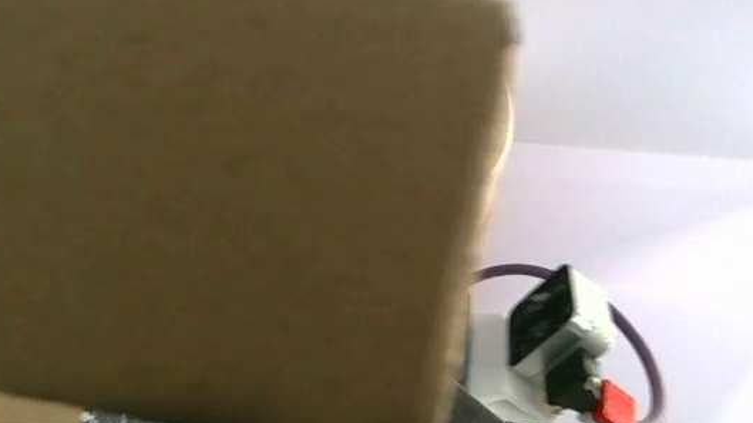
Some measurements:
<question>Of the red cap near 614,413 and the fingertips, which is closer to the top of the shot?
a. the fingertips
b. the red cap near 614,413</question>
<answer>a</answer>
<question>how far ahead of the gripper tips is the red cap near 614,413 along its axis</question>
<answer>2.8 centimeters</answer>
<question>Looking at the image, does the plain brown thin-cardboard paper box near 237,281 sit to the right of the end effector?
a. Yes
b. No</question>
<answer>b</answer>
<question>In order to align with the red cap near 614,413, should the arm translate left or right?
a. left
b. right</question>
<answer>b</answer>
